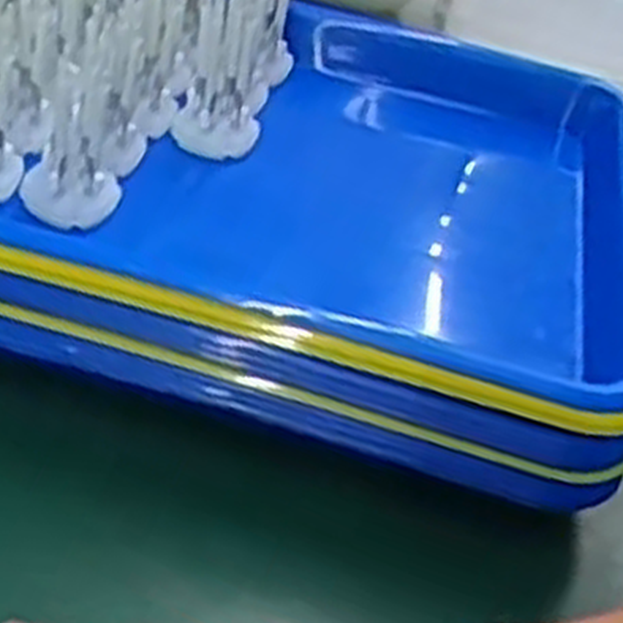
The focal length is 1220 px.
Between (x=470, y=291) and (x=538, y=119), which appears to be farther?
(x=538, y=119)

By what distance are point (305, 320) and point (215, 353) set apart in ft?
0.116

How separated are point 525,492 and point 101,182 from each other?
0.611 feet

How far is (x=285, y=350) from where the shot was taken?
40.5 cm

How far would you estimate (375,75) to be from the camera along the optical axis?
56.3 centimetres

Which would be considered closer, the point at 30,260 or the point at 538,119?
the point at 30,260

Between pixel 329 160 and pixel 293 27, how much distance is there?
0.067m

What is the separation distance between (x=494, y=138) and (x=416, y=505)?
7.85 inches

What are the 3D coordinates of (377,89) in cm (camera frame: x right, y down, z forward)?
(3.1, -10.4, 56.6)

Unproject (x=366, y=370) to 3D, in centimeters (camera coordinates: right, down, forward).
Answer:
(1.7, 1.9, 40.3)

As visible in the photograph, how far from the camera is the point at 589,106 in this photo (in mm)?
555

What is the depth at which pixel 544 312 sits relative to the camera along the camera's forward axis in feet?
1.504

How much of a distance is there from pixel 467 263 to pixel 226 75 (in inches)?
4.93

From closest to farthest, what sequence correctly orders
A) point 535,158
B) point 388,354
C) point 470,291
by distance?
point 388,354 → point 470,291 → point 535,158

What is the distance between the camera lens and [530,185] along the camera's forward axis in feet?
1.791

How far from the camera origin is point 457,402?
0.403 meters

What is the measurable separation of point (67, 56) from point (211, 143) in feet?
0.228

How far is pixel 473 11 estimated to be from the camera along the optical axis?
577 mm

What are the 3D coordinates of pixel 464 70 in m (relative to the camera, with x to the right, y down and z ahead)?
(0.071, -0.112, 0.566)

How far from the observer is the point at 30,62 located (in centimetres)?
47.2

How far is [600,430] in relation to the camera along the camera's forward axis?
1.307 feet

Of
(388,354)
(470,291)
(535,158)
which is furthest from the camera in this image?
(535,158)

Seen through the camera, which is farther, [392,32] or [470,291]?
[392,32]
